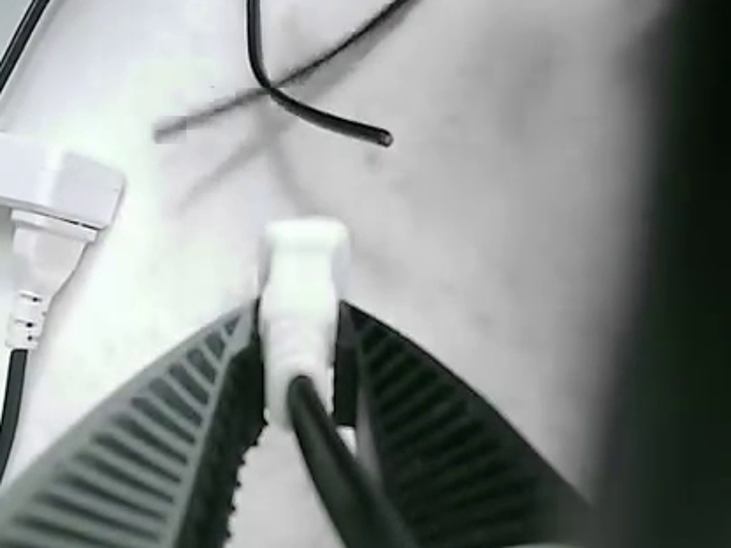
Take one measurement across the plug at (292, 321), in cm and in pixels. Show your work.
True size: about 1.2 cm
Opposite edges: (258, 317), (336, 326)
Apparent size = sqrt((336 - 258)^2 + (326 - 317)^2) = 79 px
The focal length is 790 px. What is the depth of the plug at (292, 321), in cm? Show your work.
Distance from the camera = focal length * true size / apparent size = 790 * 1.2 / 79 = 12.0 cm
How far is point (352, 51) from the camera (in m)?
0.22
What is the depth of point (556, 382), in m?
0.17
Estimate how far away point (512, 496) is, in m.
0.09
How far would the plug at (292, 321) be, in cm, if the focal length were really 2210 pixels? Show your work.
Distance from the camera = focal length * true size / apparent size = 2210 * 1.2 / 79 = 33.6 cm
